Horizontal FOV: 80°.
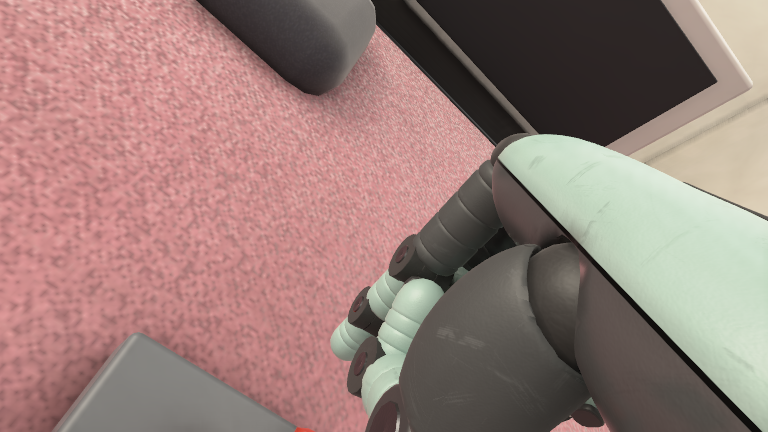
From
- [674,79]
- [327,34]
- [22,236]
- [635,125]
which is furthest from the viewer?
[635,125]

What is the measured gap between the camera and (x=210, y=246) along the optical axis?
28.3cm

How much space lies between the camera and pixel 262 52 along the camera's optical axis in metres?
0.391

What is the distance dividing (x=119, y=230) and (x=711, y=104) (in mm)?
738

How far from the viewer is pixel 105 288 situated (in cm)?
23.3

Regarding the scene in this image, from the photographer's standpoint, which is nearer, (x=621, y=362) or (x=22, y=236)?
(x=621, y=362)

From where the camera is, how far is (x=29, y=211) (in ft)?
0.743

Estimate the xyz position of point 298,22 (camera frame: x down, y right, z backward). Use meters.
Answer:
(-0.159, -0.070, -0.379)

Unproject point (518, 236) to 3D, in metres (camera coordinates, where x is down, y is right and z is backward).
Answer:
(0.004, 0.029, -0.098)

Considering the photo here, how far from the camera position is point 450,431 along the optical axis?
0.081m

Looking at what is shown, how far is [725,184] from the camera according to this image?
8.450 feet

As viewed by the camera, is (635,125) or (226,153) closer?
(226,153)

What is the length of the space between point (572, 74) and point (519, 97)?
79 mm

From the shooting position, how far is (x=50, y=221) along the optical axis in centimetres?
23.0

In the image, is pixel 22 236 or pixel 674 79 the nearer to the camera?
pixel 22 236

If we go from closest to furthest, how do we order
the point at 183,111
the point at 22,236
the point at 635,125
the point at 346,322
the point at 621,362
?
the point at 621,362 < the point at 346,322 < the point at 22,236 < the point at 183,111 < the point at 635,125

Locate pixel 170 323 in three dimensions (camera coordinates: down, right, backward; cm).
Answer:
(5.8, -11.4, -24.6)

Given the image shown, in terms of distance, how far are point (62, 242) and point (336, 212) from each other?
0.615ft

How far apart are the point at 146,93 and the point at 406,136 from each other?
266mm

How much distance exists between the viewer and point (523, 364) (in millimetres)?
73

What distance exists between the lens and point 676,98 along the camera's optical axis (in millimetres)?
648

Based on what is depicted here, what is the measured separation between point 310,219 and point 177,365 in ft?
0.518

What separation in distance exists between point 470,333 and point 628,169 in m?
0.041
